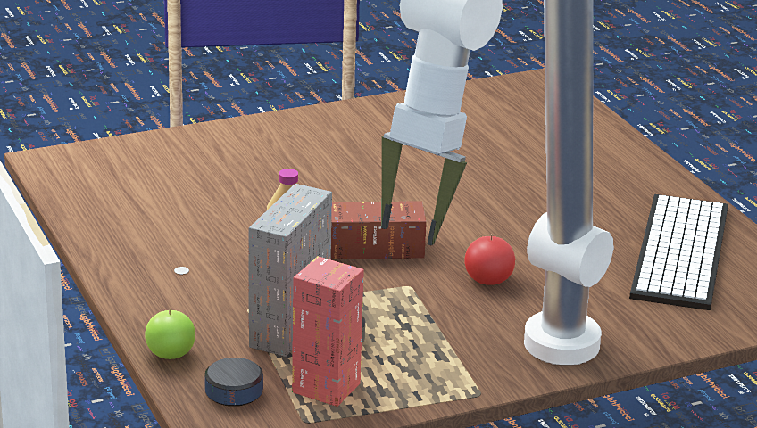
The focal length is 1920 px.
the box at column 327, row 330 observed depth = 2.73 metres
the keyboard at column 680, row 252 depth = 3.20 metres
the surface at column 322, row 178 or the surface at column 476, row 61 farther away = the surface at column 476, row 61
